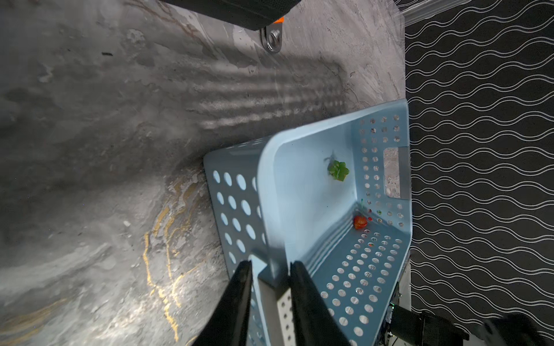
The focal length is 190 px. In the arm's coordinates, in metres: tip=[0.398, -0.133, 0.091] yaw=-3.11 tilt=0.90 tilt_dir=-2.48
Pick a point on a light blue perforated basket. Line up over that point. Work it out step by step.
Light blue perforated basket: at (285, 212)
Spot straight below the gripper: (270, 273)
Gap right in the image ≈ 0.095 m
Gap up in the image ≈ 0.004 m
Image right, in the arm's axes = (cos(yaw), sin(yaw)) = (cos(-3.11), sin(-3.11)) = (-1.000, -0.032)
Image up, in the arm's axes = (-sin(yaw), cos(yaw)) = (0.032, -1.000)
Move = gap right * image right + gap up * image up = 0.095 * (-1.000, -0.032) + 0.004 * (0.032, -1.000) = (-0.095, -0.007) m
Goal = tip + move = (0.398, -0.133) + (-0.095, -0.007) = (0.303, -0.140) m
Distance to move = sqrt((-0.095)^2 + (-0.007)^2) = 0.095 m
Lined up to begin with (within 0.02 m)? 0.095 >= 0.02, so no
